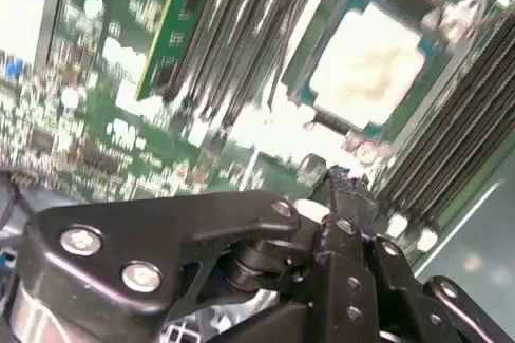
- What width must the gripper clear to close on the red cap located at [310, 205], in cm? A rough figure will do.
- I don't see a red cap.
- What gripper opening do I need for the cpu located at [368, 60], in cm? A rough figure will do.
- Approximately 4 cm.
